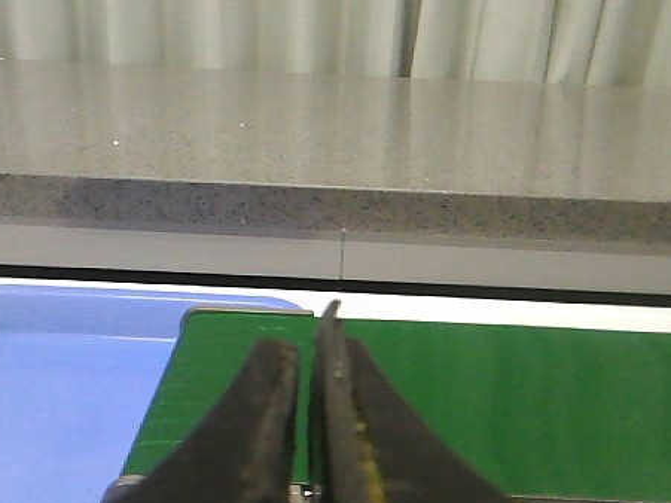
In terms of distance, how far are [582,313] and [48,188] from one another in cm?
45.2

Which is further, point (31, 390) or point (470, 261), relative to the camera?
point (470, 261)

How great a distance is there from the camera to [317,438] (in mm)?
101

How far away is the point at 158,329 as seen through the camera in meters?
0.539

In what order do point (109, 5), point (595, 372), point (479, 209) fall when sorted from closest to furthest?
point (595, 372)
point (479, 209)
point (109, 5)

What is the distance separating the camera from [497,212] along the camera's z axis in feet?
1.990

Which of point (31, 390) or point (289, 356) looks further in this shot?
point (31, 390)

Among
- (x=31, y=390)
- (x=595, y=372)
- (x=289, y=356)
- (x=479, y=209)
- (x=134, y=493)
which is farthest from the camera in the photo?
(x=479, y=209)

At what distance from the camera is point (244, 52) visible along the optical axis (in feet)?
3.912

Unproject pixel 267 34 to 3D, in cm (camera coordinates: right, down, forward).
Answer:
(-11.3, -35.8, 118.8)

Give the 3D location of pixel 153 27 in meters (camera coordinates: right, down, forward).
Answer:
(-0.298, -0.368, 1.177)

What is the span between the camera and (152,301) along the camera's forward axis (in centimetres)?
53.5

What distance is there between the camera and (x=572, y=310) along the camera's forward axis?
2.006ft

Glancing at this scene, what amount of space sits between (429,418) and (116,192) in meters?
0.358

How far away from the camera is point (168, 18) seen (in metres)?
1.181

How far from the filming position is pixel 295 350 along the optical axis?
11.1 centimetres

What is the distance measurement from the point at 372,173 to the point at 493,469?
0.361m

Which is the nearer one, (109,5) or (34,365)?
(34,365)

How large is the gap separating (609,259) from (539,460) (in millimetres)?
336

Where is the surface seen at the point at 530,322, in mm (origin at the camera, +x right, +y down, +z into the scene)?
(154, 56, 589)

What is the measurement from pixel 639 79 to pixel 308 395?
111.0 centimetres

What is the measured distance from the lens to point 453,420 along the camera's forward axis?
35.6 centimetres

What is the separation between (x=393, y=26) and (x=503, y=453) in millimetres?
934
